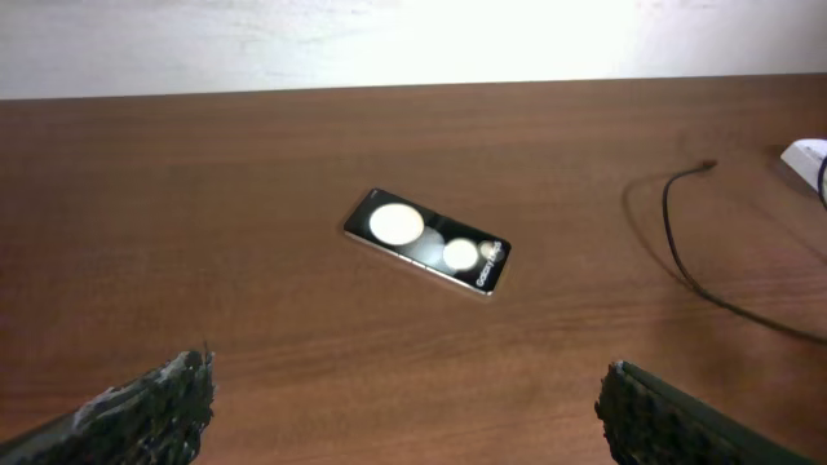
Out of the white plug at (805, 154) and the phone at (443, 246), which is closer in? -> Closer: the phone
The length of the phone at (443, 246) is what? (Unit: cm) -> Roughly 16.6 cm at its longest.
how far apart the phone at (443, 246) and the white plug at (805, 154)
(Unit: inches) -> About 19.9 in apart.
